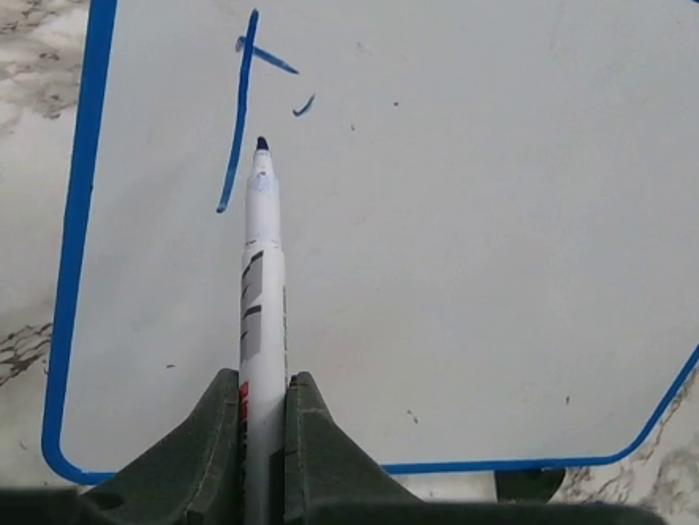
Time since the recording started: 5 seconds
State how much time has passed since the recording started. 5 seconds
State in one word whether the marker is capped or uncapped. Uncapped
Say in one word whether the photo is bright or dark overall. Bright
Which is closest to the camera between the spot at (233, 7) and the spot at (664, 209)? The spot at (233, 7).
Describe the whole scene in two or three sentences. A dark gripper holds a white marker with its dark tip pointing toward the top of the photo, over a whiteboard with a blue border. A few blue strokes are drawn on the upper left part of the board. The board lies on a white surface with a grey and brown marbled pattern.
